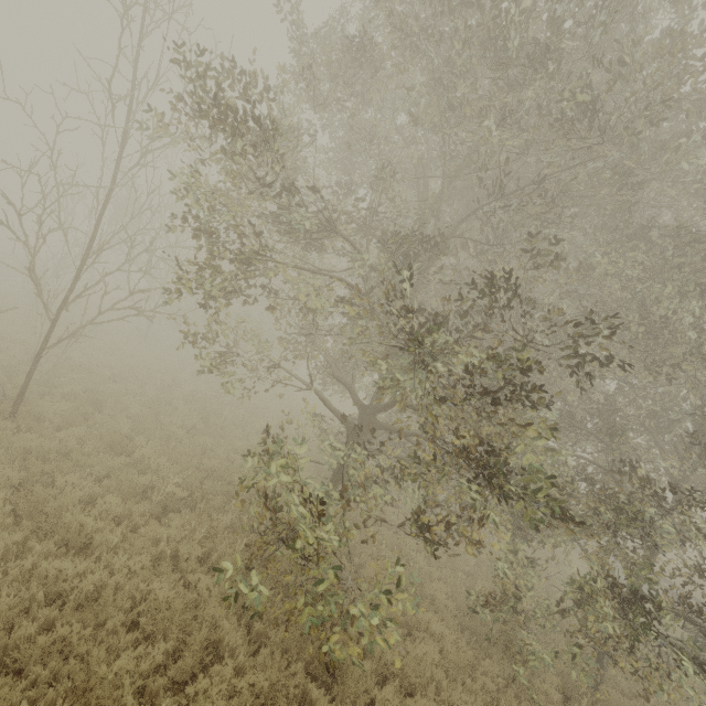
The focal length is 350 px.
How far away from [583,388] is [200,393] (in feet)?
53.7

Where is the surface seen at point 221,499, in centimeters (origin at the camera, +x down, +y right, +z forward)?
(367, -331, 887)

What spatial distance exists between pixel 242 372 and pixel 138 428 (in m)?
15.0

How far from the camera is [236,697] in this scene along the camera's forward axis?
491cm

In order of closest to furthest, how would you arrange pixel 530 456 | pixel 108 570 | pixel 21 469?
pixel 530 456
pixel 108 570
pixel 21 469

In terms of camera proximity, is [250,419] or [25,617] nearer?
[25,617]

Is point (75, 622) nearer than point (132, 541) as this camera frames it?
Yes

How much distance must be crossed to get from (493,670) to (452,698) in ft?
5.34

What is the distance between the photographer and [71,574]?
549cm

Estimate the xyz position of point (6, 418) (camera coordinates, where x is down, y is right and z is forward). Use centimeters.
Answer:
(169, -895, 911)

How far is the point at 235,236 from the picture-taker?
24.9 metres

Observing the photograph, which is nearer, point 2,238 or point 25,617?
point 25,617

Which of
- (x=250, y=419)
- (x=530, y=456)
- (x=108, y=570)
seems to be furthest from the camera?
(x=250, y=419)

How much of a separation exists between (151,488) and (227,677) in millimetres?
5459

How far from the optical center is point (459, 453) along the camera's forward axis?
212 inches

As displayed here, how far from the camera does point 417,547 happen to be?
446 inches

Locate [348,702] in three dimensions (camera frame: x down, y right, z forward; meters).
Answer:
(5.40, -0.08, 5.46)

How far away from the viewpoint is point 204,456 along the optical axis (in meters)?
11.2

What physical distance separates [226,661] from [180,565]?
2.25m

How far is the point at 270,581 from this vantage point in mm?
7176

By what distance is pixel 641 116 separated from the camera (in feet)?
17.8

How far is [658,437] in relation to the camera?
352 inches

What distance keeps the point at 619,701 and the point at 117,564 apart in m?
10.6
